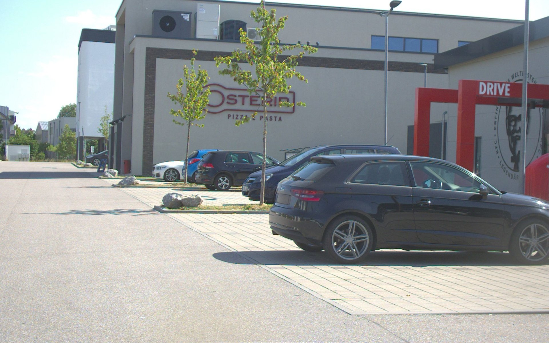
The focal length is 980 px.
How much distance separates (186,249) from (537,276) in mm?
5088

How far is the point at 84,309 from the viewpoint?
906 centimetres

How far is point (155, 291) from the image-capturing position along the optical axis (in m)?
10.2

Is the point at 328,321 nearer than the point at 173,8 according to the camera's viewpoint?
Yes

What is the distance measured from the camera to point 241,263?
12600mm

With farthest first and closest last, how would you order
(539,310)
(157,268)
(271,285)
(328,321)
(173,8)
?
(173,8), (157,268), (271,285), (539,310), (328,321)

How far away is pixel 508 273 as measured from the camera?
41.0 ft

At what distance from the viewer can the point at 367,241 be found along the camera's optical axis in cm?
1243

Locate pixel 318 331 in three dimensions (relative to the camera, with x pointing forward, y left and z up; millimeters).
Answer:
(7910, -370, -1314)

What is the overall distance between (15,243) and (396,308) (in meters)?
8.14

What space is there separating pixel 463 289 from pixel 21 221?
11590 mm

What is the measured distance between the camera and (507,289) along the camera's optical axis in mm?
10908

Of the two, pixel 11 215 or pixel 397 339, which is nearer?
pixel 397 339

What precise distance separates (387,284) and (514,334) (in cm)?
299

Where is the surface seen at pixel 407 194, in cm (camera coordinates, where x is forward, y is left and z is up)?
(1257, -173, -34)

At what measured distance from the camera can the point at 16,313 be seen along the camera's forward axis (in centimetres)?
879

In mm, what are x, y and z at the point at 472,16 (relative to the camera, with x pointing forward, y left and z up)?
(56745, -11588, 8727)

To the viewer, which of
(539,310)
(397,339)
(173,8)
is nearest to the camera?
(397,339)

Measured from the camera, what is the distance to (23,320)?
8.49 metres

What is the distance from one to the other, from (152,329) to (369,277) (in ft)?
13.8

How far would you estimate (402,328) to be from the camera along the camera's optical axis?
26.7ft

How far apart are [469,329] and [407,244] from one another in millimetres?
4321

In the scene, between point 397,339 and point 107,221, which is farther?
point 107,221
